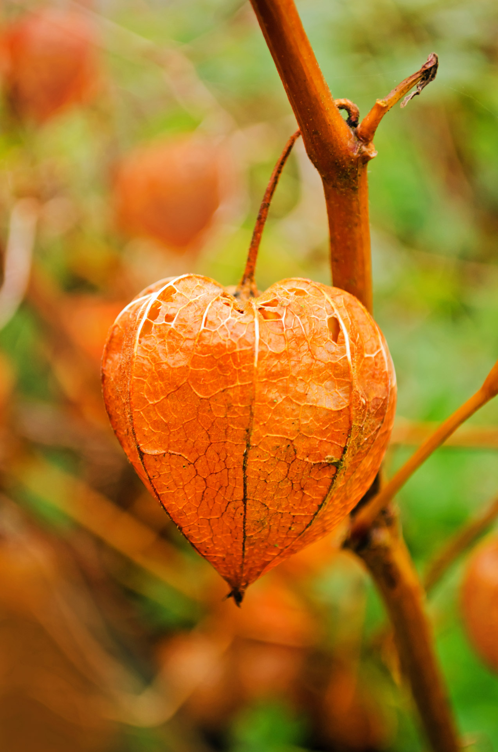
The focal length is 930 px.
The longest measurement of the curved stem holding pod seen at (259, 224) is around 28 mm.
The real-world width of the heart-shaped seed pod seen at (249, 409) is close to 42 mm.
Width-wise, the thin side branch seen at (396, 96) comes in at 3 mm.
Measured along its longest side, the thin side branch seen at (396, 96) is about 16 mm.
